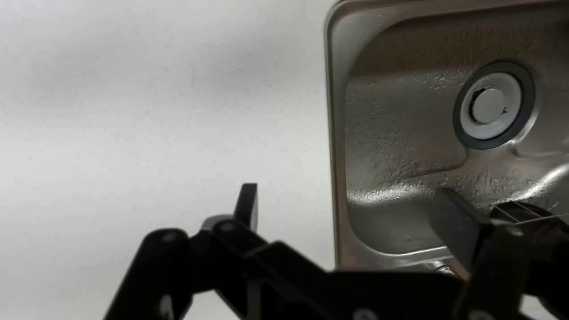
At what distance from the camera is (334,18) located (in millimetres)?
378

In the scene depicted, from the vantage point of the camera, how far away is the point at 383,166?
0.664 metres

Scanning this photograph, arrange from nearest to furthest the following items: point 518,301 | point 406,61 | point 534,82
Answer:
point 518,301 → point 406,61 → point 534,82

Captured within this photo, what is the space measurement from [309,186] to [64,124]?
0.300 meters

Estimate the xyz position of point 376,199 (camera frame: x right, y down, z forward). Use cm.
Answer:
(18.7, 7.8, 67.5)

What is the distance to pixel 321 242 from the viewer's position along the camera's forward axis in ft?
1.548

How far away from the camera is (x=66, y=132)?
0.371m

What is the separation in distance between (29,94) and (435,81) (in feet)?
2.083

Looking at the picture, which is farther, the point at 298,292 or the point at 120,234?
the point at 120,234

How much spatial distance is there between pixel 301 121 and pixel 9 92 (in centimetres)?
32.1

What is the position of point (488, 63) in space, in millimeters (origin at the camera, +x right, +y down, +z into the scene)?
(394, -192, 635)

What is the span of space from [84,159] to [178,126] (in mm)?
117

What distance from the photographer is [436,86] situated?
63.4 cm

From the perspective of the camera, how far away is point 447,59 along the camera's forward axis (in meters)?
0.614

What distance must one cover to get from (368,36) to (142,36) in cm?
26.0

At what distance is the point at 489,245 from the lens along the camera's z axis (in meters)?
0.100

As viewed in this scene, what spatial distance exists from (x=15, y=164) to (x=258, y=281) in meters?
0.415

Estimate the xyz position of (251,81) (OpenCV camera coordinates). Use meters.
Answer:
(-0.041, -0.094, 0.382)

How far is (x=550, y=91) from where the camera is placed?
26.47 inches

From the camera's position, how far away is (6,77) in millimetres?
344

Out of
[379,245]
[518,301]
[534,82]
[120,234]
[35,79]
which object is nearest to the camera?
[518,301]

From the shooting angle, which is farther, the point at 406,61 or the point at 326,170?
the point at 406,61

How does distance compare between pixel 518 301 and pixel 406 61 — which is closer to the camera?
pixel 518 301
